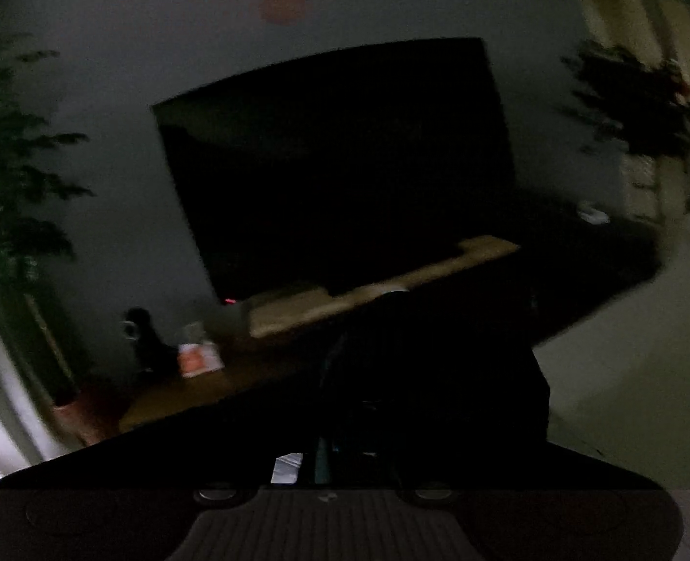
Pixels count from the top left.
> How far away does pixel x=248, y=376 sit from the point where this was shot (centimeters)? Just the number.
92.7
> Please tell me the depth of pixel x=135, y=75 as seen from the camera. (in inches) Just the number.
34.8
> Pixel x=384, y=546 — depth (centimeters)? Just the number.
3.9
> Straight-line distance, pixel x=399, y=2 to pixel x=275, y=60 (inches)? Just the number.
19.6
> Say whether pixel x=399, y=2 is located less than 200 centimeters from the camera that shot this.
yes
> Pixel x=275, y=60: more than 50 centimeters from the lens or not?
yes
